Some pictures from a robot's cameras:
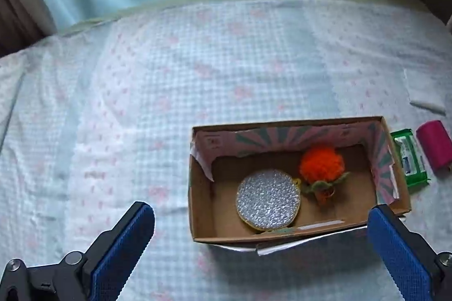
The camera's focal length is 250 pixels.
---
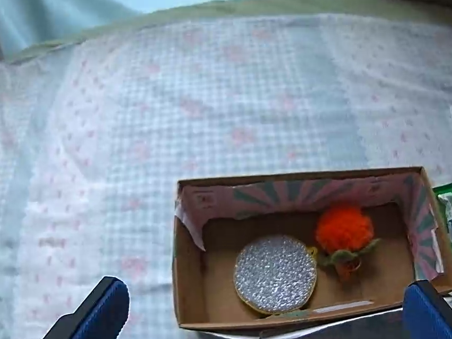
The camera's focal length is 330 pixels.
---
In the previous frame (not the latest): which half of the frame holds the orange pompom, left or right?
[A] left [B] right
[B]
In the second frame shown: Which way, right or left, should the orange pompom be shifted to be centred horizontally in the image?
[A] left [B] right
[A]
